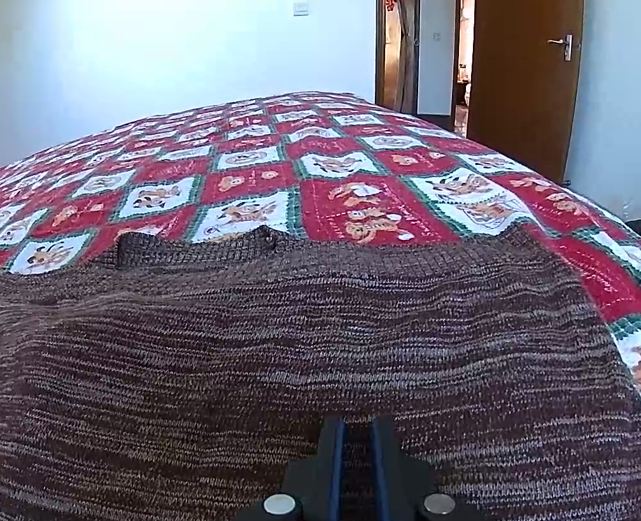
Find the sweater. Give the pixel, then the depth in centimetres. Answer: (246, 372), 13.4 centimetres
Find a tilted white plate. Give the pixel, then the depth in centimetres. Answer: I can't find the tilted white plate in this picture.
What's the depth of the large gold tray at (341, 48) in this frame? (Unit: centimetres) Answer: No large gold tray in view, so I can't say.
